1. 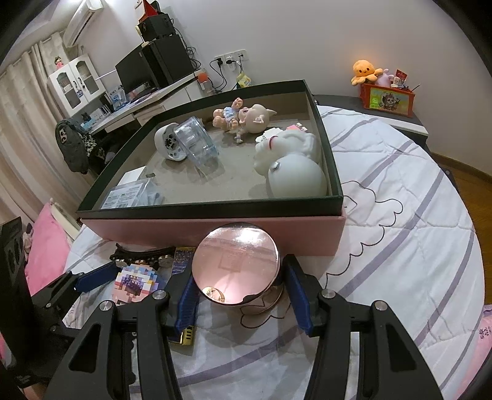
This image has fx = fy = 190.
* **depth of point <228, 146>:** 23.9 cm
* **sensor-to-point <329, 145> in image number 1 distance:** 10.5 cm
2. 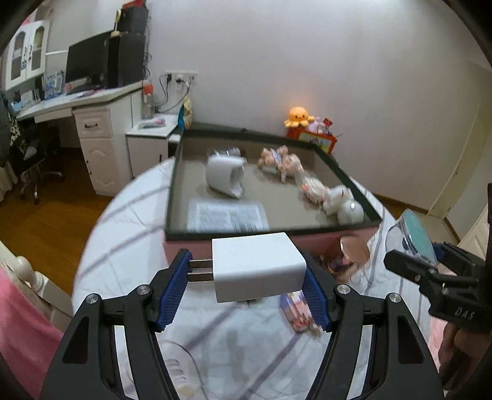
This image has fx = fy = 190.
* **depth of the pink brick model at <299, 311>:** 14.8 cm
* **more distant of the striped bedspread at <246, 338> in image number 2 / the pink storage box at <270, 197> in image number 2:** the pink storage box
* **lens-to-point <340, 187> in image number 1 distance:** 8.4 cm
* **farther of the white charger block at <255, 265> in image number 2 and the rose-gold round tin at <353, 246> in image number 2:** the rose-gold round tin
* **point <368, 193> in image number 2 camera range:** 37.4 cm
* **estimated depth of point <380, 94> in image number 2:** 104.6 cm
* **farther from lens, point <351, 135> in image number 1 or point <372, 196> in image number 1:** point <351, 135> in image number 1
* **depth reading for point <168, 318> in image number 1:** 6.3 cm
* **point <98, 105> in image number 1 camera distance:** 159.1 cm
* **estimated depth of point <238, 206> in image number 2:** 21.4 cm
